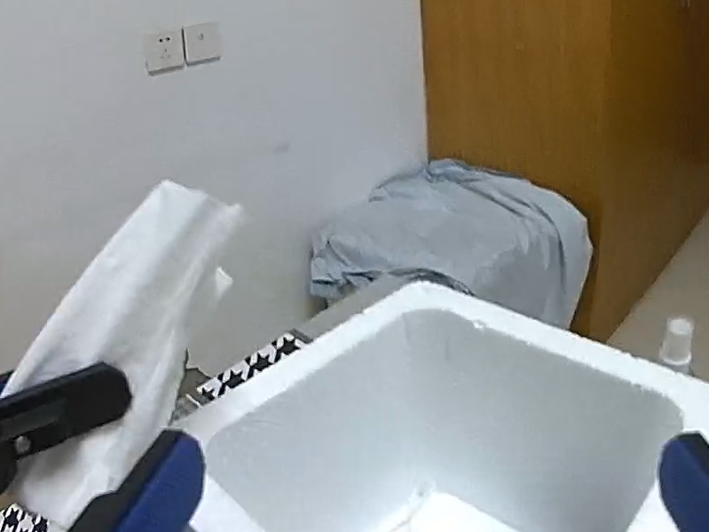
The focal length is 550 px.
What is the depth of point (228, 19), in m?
1.02
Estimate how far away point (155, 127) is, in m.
0.97
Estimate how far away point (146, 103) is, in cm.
94.0
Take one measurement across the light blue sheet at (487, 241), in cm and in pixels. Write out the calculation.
Physical size: about 70.9 cm
Endpoints: (317, 229), (593, 250)
Apparent size = sqrt((593 - 317)^2 + (250 - 229)^2) = 277 px
